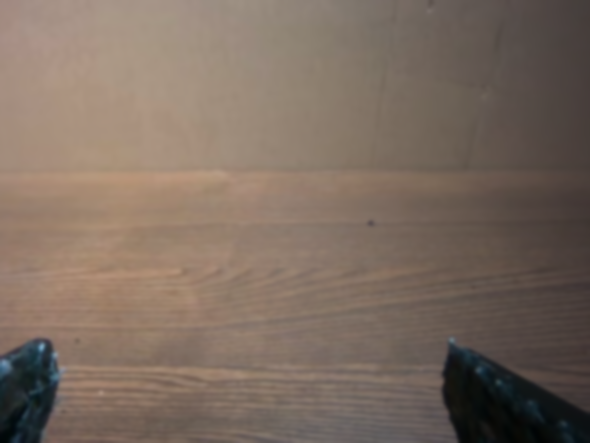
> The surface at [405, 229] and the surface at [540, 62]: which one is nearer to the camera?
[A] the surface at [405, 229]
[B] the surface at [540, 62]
A
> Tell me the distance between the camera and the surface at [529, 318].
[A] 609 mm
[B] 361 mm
B
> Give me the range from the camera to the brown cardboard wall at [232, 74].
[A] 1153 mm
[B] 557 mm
B
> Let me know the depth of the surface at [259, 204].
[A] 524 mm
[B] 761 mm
A
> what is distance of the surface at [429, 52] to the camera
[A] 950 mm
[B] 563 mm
B
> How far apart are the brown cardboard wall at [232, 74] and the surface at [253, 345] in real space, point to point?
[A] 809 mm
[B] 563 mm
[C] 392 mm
C
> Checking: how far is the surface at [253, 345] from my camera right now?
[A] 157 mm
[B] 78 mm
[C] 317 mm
C
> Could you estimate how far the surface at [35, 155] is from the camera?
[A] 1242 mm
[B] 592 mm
B
